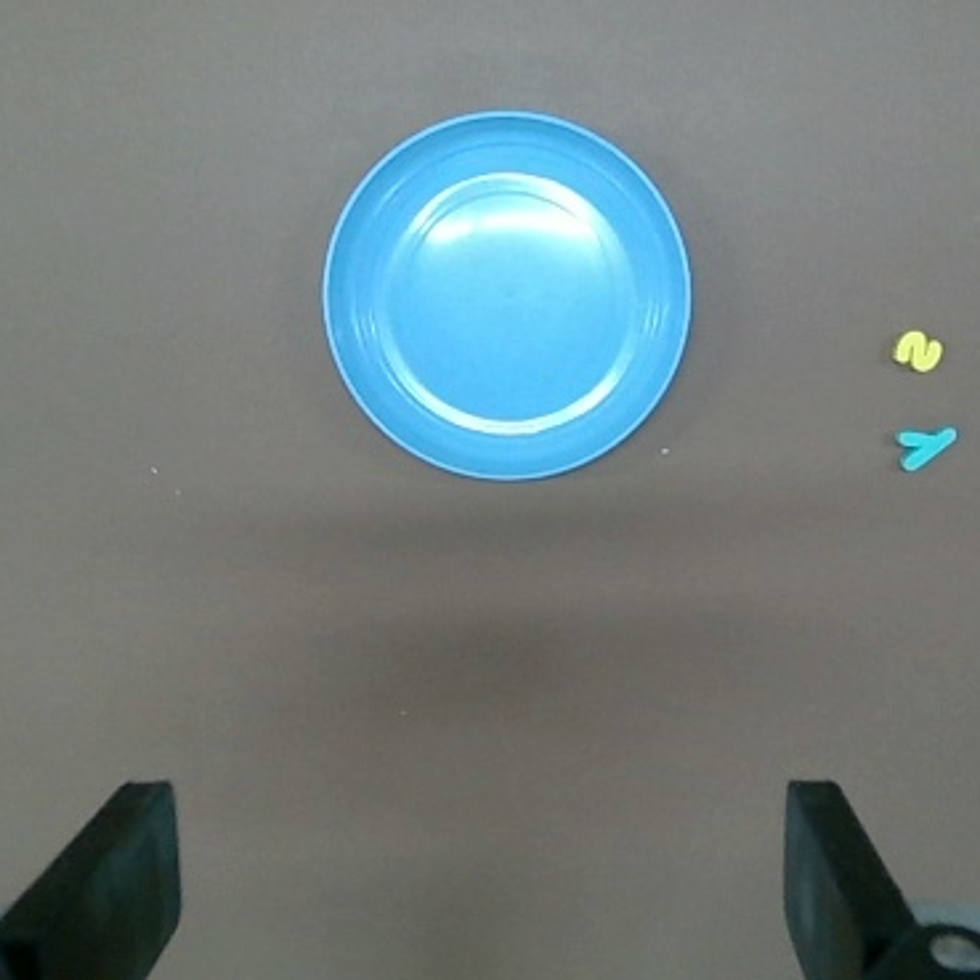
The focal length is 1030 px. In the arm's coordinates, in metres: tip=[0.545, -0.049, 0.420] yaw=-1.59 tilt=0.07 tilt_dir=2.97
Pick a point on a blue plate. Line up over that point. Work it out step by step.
Blue plate: pixel (508, 264)
Going straight down, the gripper lands at: (540, 407)
Offset right in the picture ≈ -0.016 m
Offset up in the picture ≈ 0.079 m
Picture right, in the arm's axes = (cos(yaw), sin(yaw)) = (cos(-1.59), sin(-1.59)) = (-0.019, -1.000)
Picture up, in the arm's axes = (-sin(yaw), cos(yaw)) = (1.000, -0.019)
Move = offset right * picture right + offset up * picture up = -0.016 * (-0.019, -1.000) + 0.079 * (1.000, -0.019) = (0.079, 0.014) m
Goal = tip + move = (0.545, -0.049) + (0.079, 0.014) = (0.624, -0.035) m
Length of the move = sqrt(0.079^2 + 0.014^2) = 0.080 m
Already lined up (within 0.02 m)? 0.080 >= 0.02, so no
